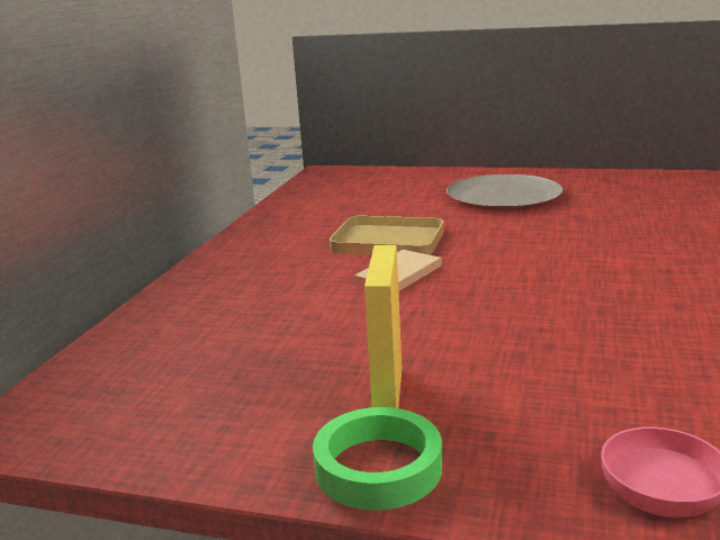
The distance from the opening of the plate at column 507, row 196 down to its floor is 1.1 centimetres.
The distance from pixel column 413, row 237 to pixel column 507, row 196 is 24.0 centimetres.
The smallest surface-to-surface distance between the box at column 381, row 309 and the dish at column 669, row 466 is 17.0 centimetres.
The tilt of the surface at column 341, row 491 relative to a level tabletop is 90°.
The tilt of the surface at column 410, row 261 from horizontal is 0°.
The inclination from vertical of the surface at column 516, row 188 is 89°.
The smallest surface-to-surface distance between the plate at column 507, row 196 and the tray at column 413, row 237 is 9.1 centimetres.
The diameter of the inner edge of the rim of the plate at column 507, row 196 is 18.4 centimetres.
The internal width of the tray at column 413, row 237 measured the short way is 11.5 centimetres.
